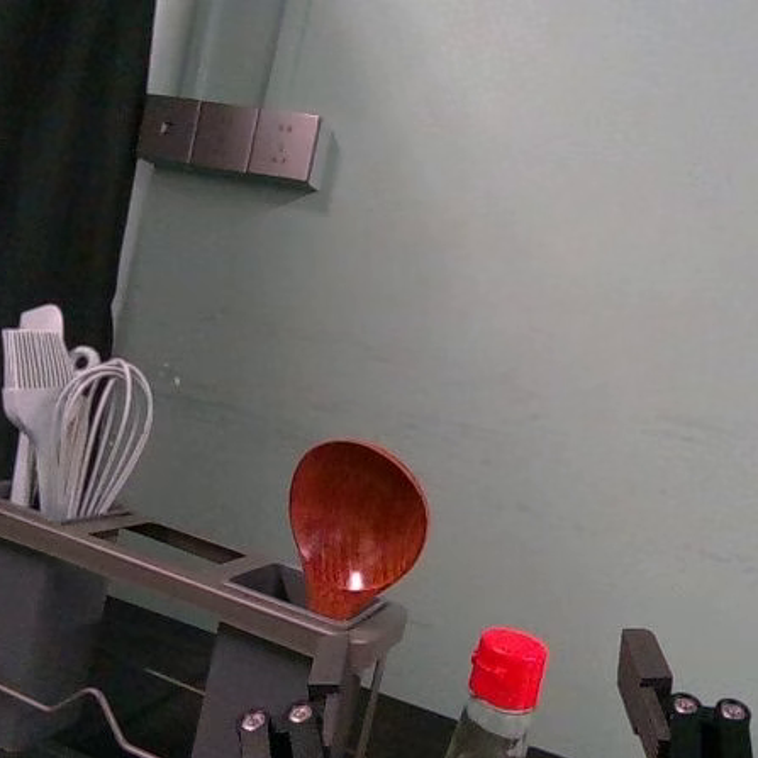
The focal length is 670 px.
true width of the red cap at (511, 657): 2.8cm.
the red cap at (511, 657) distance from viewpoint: 25.9cm.
